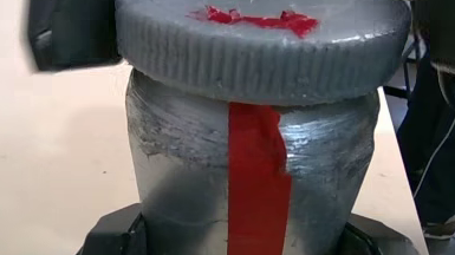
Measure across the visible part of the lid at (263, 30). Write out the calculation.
Actual size ≈ 4.1 cm
Opposite edges: (117, 18), (404, 42)
Size in pixels = sqrt((404 - 117)^2 + (42 - 18)^2) = 288 px
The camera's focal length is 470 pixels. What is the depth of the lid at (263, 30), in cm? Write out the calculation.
Distance = focal length * actual size / size in pixels = 470 * 4.1 / 288 = 6.7 cm
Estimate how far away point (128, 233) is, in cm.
7.9
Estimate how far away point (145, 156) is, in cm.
7.5
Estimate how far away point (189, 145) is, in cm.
6.8
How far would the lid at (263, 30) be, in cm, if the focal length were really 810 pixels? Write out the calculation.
Distance = focal length * actual size / size in pixels = 810 * 4.1 / 288 = 11.5 cm
